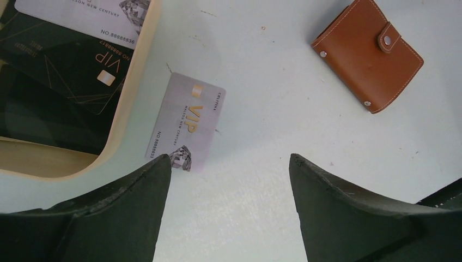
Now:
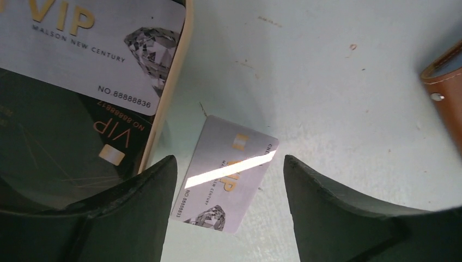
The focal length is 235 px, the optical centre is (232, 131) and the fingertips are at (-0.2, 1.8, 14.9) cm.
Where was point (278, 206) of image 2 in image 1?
[234, 147]
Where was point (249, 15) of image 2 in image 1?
[195, 9]
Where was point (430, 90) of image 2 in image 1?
[318, 51]
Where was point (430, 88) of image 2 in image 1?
[317, 49]
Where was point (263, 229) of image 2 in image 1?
[225, 169]
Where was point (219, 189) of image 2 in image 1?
[184, 130]
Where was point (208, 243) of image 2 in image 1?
[178, 184]
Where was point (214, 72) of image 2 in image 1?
[175, 43]
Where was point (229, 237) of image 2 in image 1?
[196, 178]
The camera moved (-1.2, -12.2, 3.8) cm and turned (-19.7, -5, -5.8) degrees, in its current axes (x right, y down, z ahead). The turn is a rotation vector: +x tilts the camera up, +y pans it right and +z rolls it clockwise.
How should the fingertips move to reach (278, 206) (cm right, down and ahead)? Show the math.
Same point in image 1: (234, 147)
Lens distortion: small
Without the rotation = (234, 147) rotated by (19.7, 5, 5.8) degrees = (258, 66)
Disparity in y = 66 - 206 = -140 px
Pixels from centre = 66 - 131 = -65 px
Depth = (focal length * move down - pixels from centre * move ahead) / disparity = (235 * (-12.2) - (-65) * 3.8) / (-140) = (-2867 - (-247)) / (-140) = -2620 / (-140) = 18.7 cm
Right of the camera = (x - centre x) * depth / focal length = (278 - 232) * 18.7 / 235 = 3.7 cm
Down from the camera = (y - centre y) * depth / focal length = (206 - 131) * 18.7 / 235 = 6.0 cm
From the fingertips = (right, down, depth) - fingertips = (3.7, 6.0, 18.7) - (-0.2, 1.8, 14.9) = (3.9, 4.2, 3.8) cm
Would the fingertips close on that exact spot? no
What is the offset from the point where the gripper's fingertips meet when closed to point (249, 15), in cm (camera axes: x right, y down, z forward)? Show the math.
Same point in image 1: (195, 9)
Lens distortion: small
Without the rotation = (195, 9) rotated by (19.7, 5, 5.8) degrees = (229, -124)
Disparity in y = -124 - 15 = -139 px
Pixels from centre = -124 - 131 = -255 px
Depth = (focal length * move down - pixels from centre * move ahead) / disparity = (235 * (-12.2) - (-255) * 3.8) / (-139) = (-2867 - (-969)) / (-139) = -1898 / (-139) = 13.7 cm
Right of the camera = (x - centre x) * depth / focal length = (249 - 232) * 13.7 / 235 = 1.0 cm
Down from the camera = (y - centre y) * depth / focal length = (15 - 131) * 13.7 / 235 = -6.8 cm
From the fingertips = (right, down, depth) - fingertips = (1.0, -6.8, 13.7) - (-0.2, 1.8, 14.9) = (1.2, -8.6, -1.2) cm
Would the fingertips close on that exact spot? no
